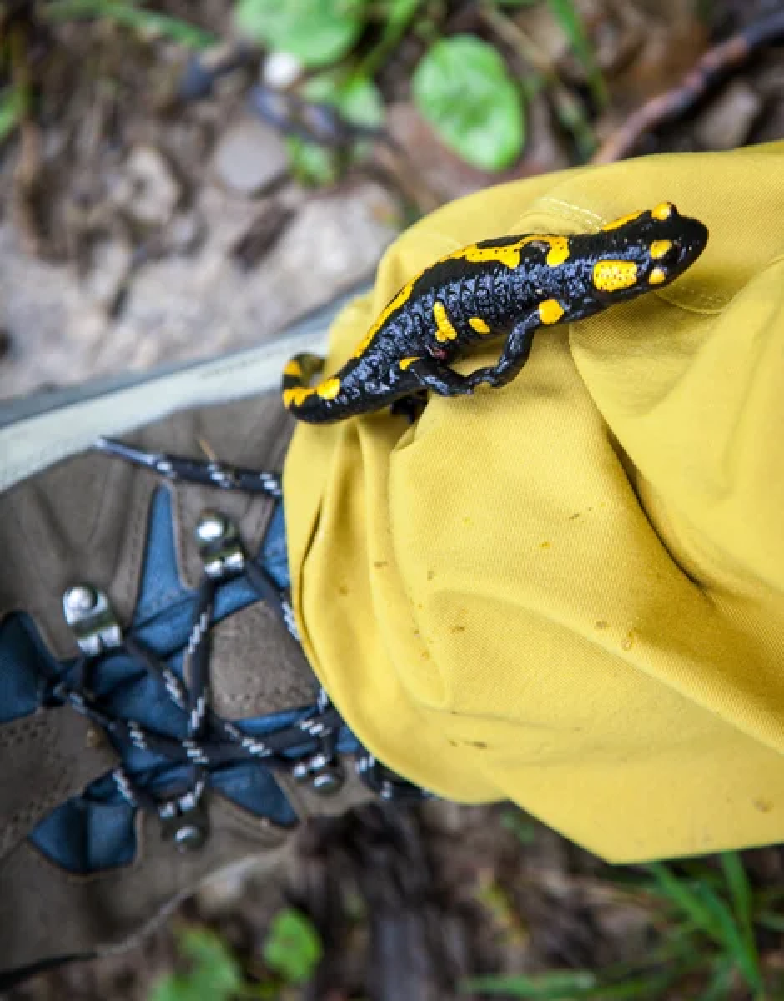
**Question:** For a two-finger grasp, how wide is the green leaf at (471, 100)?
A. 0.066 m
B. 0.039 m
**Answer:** B

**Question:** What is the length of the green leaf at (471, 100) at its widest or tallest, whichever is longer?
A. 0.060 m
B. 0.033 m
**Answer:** A

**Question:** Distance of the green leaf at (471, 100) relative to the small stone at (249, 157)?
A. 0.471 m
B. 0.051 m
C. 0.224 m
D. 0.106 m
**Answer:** D

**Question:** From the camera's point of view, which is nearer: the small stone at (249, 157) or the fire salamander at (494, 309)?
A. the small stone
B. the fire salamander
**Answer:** B

